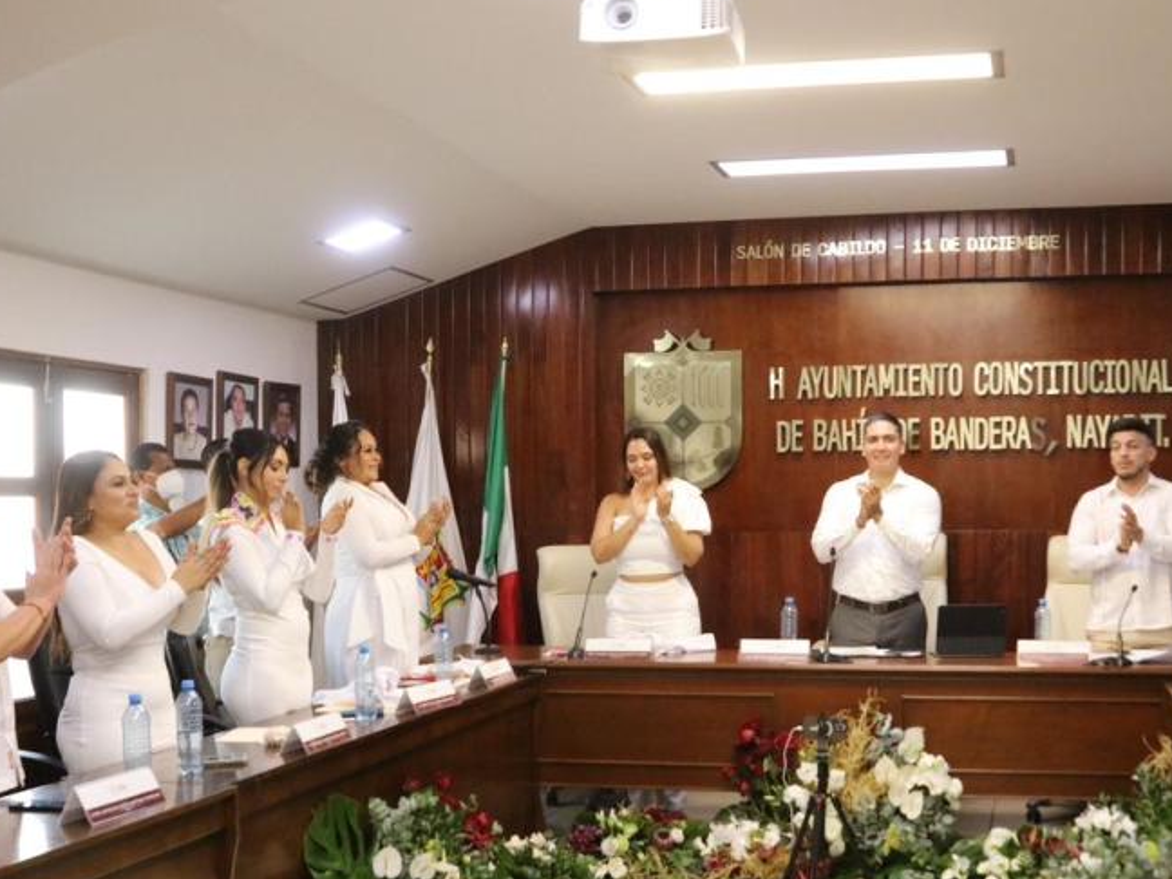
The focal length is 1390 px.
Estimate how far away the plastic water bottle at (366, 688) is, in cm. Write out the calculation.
Edge pixels: (363, 642), (369, 724)
True size: about 24.2 cm
Size in the image = sqrt((369 - 363)^2 + (724 - 642)^2) = 82 px
Distance from the camera = focal length * true size / size in the image = 1390 * 24.2 / 82 = 410.2 cm
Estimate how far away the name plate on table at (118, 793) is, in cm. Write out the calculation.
Edge pixels: (71, 808), (161, 783)
True size: about 18.8 cm
Size in the image = sqrt((161 - 71)^2 + (808 - 783)^2) = 93 px
Distance from the camera = focal length * true size / size in the image = 1390 * 18.8 / 93 = 281.0 cm
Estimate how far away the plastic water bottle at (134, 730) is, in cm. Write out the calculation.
Edge pixels: (134, 693), (137, 767)
True size: about 17.8 cm
Size in the image = sqrt((137 - 134)^2 + (767 - 693)^2) = 74 px
Distance from the camera = focal length * true size / size in the image = 1390 * 17.8 / 74 = 334.4 cm
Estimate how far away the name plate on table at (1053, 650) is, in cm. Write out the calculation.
Edge pixels: (1015, 652), (1090, 652)
True size: about 29.3 cm
Size in the image = 1090 - 1015 = 75 px
Distance from the camera = focal length * true size / size in the image = 1390 * 29.3 / 75 = 543.0 cm
